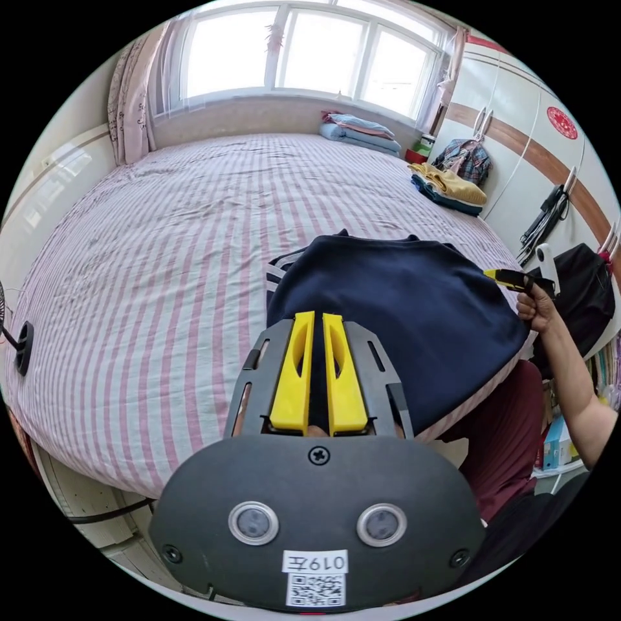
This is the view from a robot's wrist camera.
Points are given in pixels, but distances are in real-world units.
Measured point to point, the spot at pixel <357, 197> and the spot at pixel <453, 239> are 0.392m apart.
Depth comparison of the spot at pixel <257, 300> and the spot at pixel <373, 239>: the farther is the spot at pixel <373, 239>.
The photo places the spot at pixel <453, 239> at a depth of 0.529m.
Measured from the camera, the spot at pixel <395, 259> is 0.372m away.
The estimated depth of the spot at pixel <253, 265> from the camera is 0.337m.
Given the spot at pixel <234, 274> and the spot at pixel <357, 197>, the farther one from the lens is the spot at pixel <357, 197>.
Taking depth into account, the spot at pixel <253, 265> and the spot at pixel <373, 239> are 0.268m apart.
